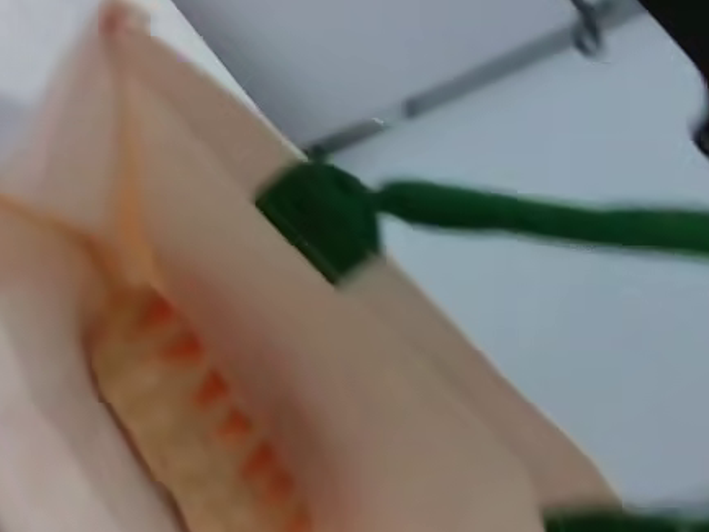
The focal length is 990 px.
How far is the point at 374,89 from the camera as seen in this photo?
76.2cm

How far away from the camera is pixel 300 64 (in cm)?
74.9

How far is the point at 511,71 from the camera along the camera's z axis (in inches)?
29.02

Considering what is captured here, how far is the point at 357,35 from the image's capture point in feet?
2.38

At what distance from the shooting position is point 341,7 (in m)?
0.71
